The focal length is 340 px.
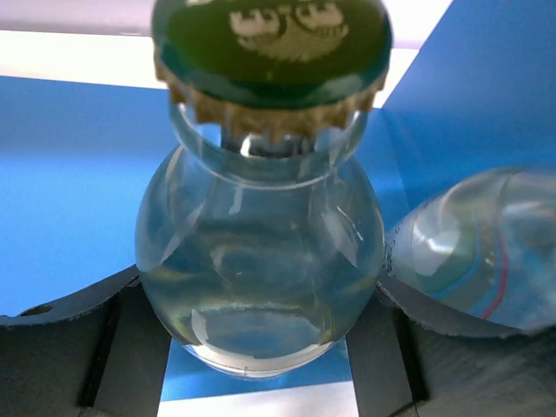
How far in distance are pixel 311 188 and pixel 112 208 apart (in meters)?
0.161

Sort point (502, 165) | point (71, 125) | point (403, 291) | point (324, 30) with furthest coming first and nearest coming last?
point (71, 125), point (502, 165), point (403, 291), point (324, 30)

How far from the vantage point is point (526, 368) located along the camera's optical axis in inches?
1.62

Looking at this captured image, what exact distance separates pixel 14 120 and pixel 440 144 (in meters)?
0.261

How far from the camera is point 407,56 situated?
0.320 meters

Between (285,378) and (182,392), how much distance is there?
5.1cm

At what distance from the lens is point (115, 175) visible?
202 mm

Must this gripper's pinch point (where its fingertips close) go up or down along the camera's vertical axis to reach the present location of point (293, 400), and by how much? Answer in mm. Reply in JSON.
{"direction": "down", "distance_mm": 82}

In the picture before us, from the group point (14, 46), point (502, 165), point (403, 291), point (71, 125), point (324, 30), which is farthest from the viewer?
point (14, 46)

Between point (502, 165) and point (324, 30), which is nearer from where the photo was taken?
point (324, 30)

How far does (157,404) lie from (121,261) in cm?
9.1

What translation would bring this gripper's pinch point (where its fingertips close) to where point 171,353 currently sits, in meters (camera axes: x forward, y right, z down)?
(0.019, -0.046, 0.053)

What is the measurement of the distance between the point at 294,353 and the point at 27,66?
261 millimetres

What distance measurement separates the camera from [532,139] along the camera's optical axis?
0.497 ft

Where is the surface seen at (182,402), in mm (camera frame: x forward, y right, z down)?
(164, -46, 93)

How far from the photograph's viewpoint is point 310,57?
0.147ft

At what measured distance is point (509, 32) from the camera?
159 millimetres

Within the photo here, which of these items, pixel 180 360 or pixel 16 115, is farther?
pixel 16 115

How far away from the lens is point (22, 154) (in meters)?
0.196

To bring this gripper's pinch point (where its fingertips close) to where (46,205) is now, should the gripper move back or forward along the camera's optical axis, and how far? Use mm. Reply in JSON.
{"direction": "forward", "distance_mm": 37}

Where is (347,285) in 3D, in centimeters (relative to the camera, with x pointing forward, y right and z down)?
(8.6, 1.8, 1.9)

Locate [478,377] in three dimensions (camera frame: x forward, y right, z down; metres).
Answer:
(0.051, 0.031, 0.025)

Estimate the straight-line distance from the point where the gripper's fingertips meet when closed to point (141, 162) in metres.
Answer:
0.110

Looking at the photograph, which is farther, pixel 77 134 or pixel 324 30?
pixel 77 134

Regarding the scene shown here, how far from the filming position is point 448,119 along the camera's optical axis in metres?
0.200

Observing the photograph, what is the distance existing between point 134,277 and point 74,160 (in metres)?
0.137

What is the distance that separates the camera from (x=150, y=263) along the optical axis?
8.7 cm
